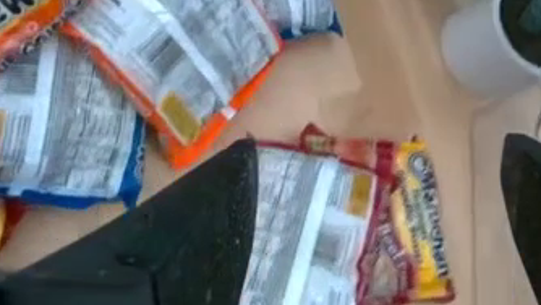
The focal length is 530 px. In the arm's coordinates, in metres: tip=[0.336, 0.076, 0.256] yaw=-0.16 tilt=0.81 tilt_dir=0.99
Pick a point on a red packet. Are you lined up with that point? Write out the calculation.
Red packet: at (315, 258)
Spot straight below the gripper: (183, 244)
Offset right in the image: about 0.069 m
Offset up in the image: about -0.009 m
Image right, in the arm's axes = (cos(yaw), sin(yaw)) = (cos(-0.16), sin(-0.16)) = (0.987, -0.159)
Image up, in the arm's axes = (-sin(yaw), cos(yaw)) = (0.159, 0.987)
Move = offset right * image right + offset up * image up = 0.069 * (0.987, -0.159) + (-0.009) * (0.159, 0.987) = (0.067, -0.020) m
Target = tip + move = (0.336, 0.076) + (0.067, -0.020) = (0.403, 0.056) m
Length of the move = sqrt(0.067^2 + (-0.020)^2) = 0.070 m
Lined up (within 0.02 m)? 0.070 >= 0.02, so no
